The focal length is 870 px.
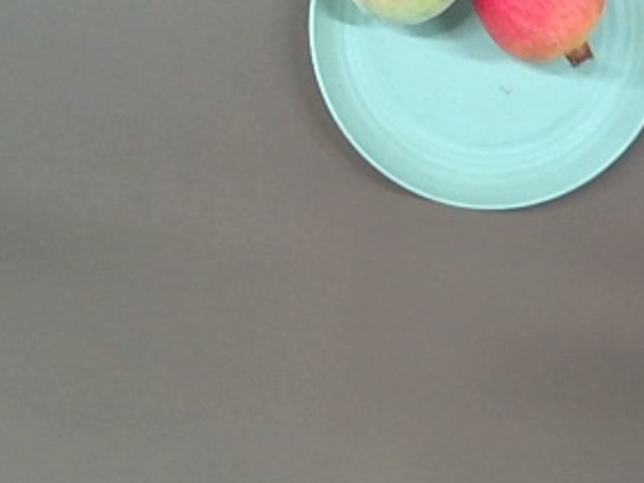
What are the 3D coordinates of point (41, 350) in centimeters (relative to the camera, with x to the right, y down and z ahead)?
(-19.4, 7.7, 65.5)

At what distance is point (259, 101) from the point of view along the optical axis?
583 millimetres

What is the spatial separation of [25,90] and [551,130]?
1.142 ft

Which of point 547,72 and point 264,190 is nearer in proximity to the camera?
point 547,72

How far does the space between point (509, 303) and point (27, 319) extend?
0.34 metres

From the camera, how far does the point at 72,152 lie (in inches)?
24.10

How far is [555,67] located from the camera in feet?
1.78

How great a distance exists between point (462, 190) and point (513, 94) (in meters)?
0.07

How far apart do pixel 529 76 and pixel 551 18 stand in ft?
0.26

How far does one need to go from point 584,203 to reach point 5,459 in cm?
46.0

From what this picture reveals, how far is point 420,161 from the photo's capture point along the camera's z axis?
22.28 inches

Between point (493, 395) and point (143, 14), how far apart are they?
351 millimetres

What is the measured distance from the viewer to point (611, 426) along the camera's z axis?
1.978 ft

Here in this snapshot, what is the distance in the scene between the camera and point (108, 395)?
0.66 metres

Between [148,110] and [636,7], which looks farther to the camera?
[148,110]

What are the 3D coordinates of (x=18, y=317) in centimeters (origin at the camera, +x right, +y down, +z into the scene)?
(-20.8, 5.2, 65.1)

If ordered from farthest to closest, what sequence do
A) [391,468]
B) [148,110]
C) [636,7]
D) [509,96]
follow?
[391,468] > [148,110] > [509,96] > [636,7]

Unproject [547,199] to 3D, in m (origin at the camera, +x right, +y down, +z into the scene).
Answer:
(0.148, -0.028, 0.552)

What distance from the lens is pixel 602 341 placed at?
23.14 inches

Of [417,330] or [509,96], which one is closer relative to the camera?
[509,96]

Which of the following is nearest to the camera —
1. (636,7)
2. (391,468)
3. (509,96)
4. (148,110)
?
(636,7)

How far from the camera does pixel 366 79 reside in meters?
0.56

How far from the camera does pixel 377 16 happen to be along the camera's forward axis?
515mm
